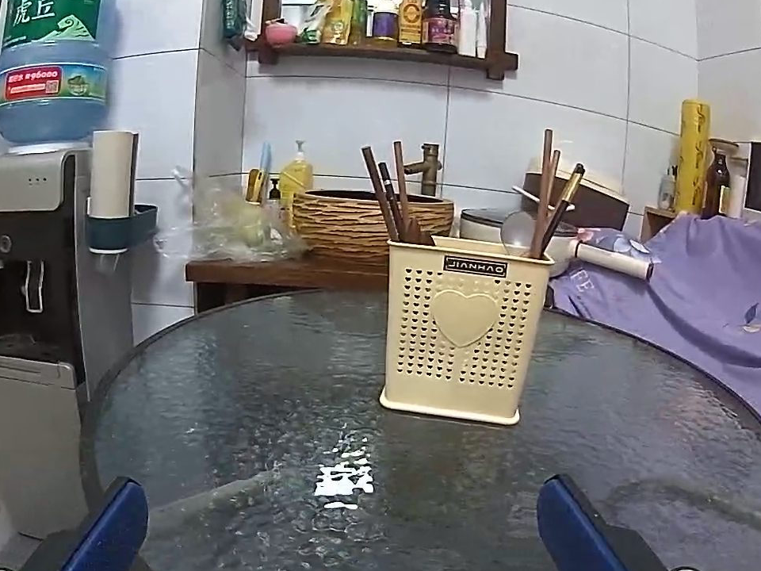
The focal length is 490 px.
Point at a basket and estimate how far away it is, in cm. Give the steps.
Pixel: (465, 304)
Edges: (388, 318), (534, 338)
Span in the image = √((534 - 388)² + (338 - 318)²) = 147 px
True span ≈ 13.0 cm
Distance = focal length × true span / span in the image = 490 × 13.0 / 147 = 43.3 cm
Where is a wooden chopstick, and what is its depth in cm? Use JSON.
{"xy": [377, 185], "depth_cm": 38.7}
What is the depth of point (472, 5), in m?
1.16
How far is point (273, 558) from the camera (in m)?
0.27
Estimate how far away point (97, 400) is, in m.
0.43
